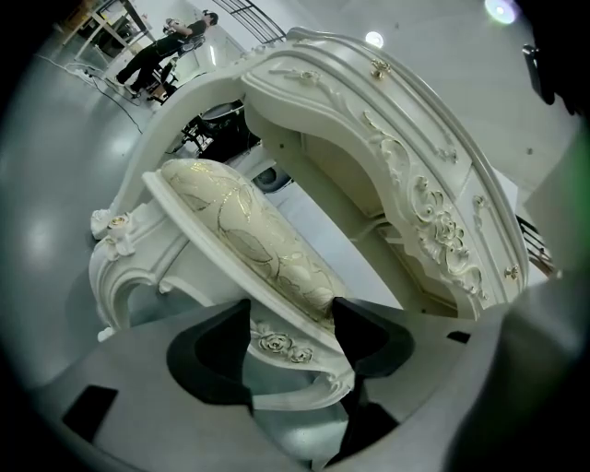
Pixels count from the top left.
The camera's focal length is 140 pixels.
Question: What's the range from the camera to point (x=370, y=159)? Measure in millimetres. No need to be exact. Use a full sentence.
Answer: Point (x=370, y=159) has a depth from the camera of 139 mm.

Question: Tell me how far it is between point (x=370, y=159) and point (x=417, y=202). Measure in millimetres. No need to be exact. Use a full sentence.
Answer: Point (x=370, y=159) and point (x=417, y=202) sit about 72 mm from each other.

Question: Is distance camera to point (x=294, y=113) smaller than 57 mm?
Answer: no

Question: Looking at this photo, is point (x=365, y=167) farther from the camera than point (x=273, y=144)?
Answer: no

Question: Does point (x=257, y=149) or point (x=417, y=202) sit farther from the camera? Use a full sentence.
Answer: Seen from the camera, of point (x=257, y=149) and point (x=417, y=202) the further one is point (x=257, y=149).

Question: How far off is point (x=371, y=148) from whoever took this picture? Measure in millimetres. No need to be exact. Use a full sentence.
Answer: From where the picture was taken, point (x=371, y=148) is about 130 mm away.

